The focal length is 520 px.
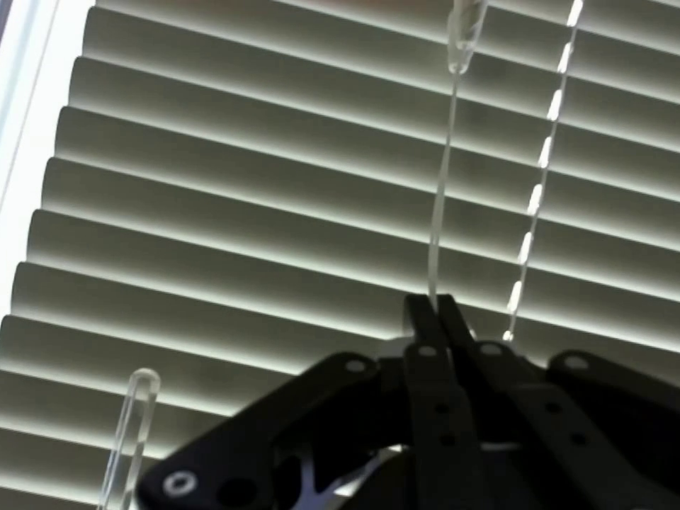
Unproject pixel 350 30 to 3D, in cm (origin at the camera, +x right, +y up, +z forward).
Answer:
(0.4, 8.5, 19.7)

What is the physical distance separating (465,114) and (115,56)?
0.432ft

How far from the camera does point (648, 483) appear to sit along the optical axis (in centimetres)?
7.6

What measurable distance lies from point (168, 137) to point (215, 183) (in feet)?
0.078

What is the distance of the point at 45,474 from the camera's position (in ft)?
0.606

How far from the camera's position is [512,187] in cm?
20.2

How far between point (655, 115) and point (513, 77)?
0.197ft

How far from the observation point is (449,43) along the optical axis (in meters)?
0.200

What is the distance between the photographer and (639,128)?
20.7cm

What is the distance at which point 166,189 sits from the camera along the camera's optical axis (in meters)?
0.190

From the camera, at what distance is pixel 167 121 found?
0.190m

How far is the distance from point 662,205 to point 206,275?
0.593ft

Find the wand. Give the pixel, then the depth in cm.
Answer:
[128,438], 18.8 cm

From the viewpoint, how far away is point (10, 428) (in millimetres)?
183

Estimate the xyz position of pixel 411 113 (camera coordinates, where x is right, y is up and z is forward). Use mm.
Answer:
(27, 54, 199)

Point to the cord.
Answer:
(438,215)
